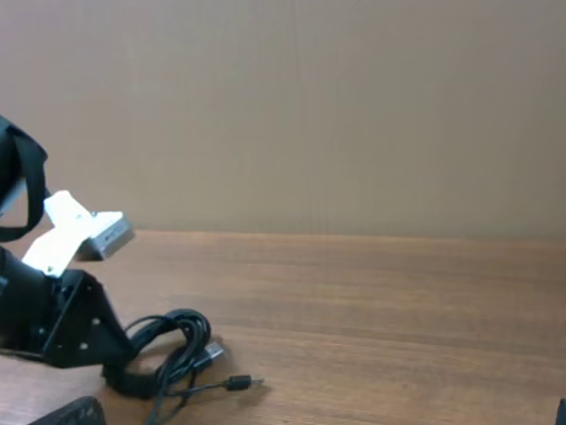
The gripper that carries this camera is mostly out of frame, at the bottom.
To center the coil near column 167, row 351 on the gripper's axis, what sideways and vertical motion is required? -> Left: 16.0 centimetres, then down: 19.8 centimetres
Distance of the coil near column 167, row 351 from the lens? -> Approx. 43.9 centimetres
